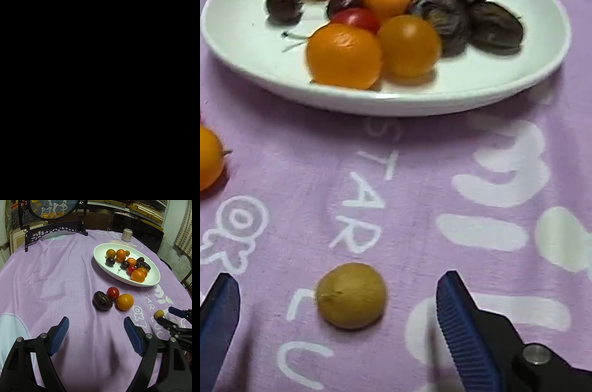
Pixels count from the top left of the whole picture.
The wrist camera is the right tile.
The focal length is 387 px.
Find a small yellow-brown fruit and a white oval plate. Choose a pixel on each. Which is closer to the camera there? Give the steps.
Small yellow-brown fruit: pixel (352, 296), depth ≈ 12.7 cm
White oval plate: pixel (246, 47), depth ≈ 24.1 cm
Comparison: 12.7 < 24.1
Closer to the camera: small yellow-brown fruit
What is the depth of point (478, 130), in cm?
19.7
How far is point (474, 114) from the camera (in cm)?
20.4
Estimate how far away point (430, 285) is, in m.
0.147
